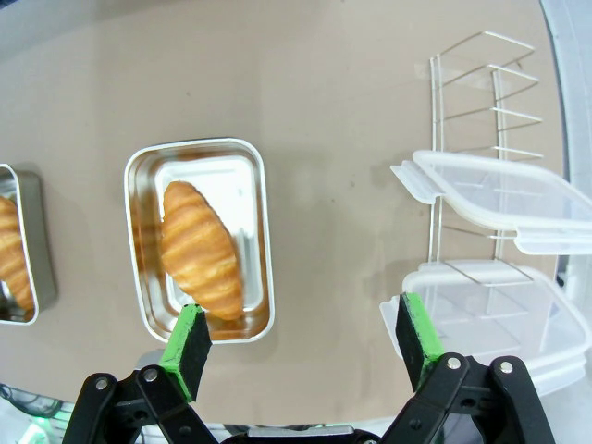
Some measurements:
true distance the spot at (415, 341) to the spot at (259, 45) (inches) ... 12.6
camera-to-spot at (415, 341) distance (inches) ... 4.1
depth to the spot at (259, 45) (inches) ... 12.3
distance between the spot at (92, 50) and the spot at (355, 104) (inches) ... 12.2
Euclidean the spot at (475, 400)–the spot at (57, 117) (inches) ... 17.4
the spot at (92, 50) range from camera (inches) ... 11.8
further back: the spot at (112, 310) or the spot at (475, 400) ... spot at (112, 310)
